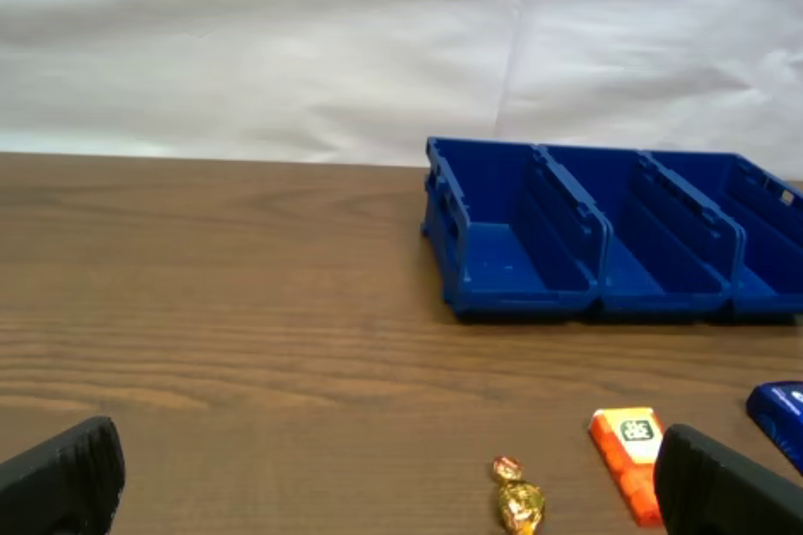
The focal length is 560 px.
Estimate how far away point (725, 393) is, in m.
0.355
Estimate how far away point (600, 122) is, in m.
0.615
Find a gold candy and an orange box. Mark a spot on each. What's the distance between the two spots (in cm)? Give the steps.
Gold candy: pixel (520, 499), depth ≈ 26.1 cm
Orange box: pixel (626, 431), depth ≈ 30.5 cm
Difference in the image plane ≈ 7.2 cm
Depth difference = 30.5 - 26.1 = 4.4 cm
Distance = √(difference in the image plane² + depth difference²) = √(7.2² + 4.4²) = 8.4 cm
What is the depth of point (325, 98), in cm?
57.3
